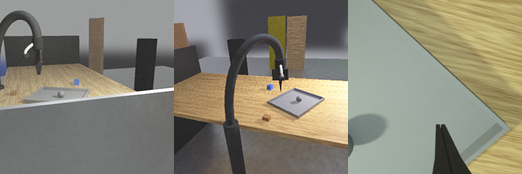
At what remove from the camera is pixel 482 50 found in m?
0.23

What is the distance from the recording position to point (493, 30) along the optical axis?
222mm

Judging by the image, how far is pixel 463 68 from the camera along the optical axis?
234 mm

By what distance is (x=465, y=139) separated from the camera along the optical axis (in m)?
0.26

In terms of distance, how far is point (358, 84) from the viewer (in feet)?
0.76

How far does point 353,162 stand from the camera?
0.874ft

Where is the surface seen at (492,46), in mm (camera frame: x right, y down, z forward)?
(70, -49, 227)

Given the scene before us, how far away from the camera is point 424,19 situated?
21.5 centimetres

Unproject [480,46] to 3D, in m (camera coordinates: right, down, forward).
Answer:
(0.055, -0.049, 0.227)

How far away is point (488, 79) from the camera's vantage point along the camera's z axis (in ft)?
0.79

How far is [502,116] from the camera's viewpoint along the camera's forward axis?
25.5cm

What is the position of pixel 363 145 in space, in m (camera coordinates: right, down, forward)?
(-0.105, 0.087, 0.258)
